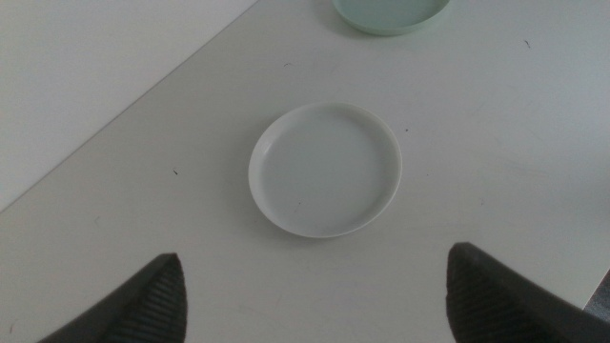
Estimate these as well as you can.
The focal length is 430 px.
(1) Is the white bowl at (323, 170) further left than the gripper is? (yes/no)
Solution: no
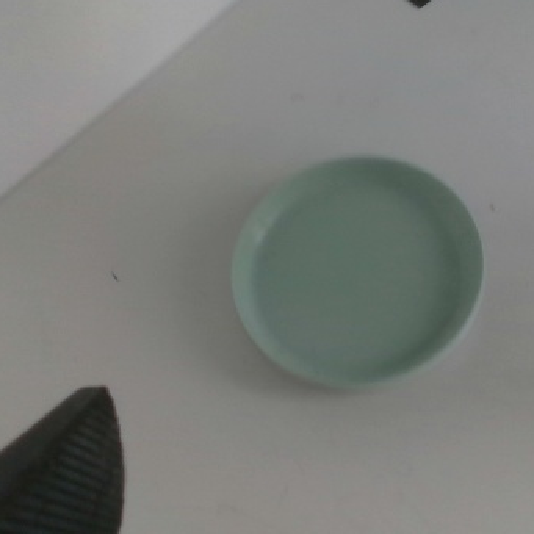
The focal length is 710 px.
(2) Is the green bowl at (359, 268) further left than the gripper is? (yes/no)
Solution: no
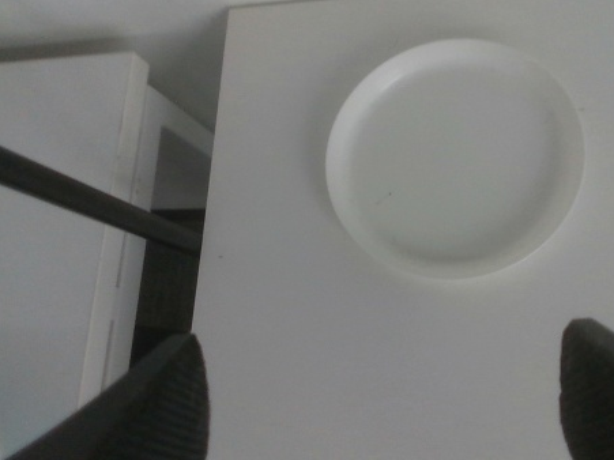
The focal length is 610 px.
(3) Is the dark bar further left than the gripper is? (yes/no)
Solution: yes
